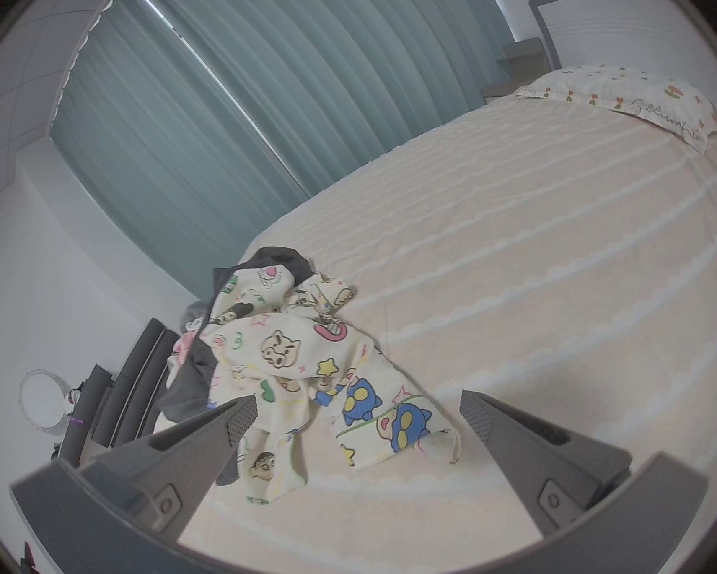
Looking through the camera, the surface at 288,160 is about 121.3 centimeters away.
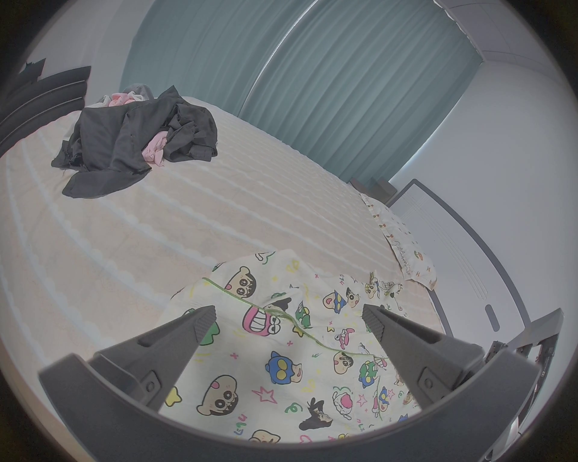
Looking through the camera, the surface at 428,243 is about 86.1 centimeters away.
